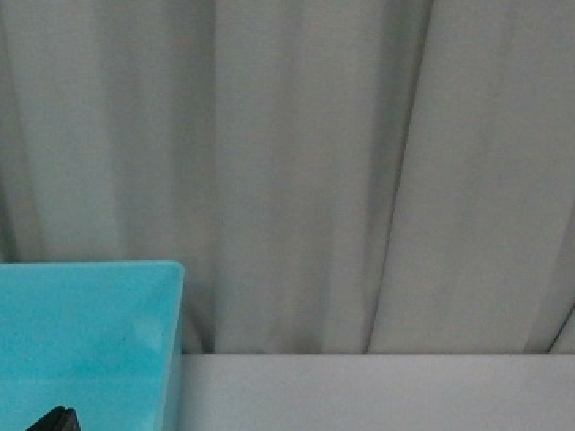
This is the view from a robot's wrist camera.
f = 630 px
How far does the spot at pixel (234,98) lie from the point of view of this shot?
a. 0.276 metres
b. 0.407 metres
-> b
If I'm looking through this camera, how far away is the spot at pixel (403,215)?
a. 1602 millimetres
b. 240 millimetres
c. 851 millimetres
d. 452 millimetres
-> d
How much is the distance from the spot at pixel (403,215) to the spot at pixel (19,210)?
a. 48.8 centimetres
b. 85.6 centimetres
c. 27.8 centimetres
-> c
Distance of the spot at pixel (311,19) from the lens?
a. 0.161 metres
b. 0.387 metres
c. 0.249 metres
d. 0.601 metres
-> b
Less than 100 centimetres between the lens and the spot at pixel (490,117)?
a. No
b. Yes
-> b
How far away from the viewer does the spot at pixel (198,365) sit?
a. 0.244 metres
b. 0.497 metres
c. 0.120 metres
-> b
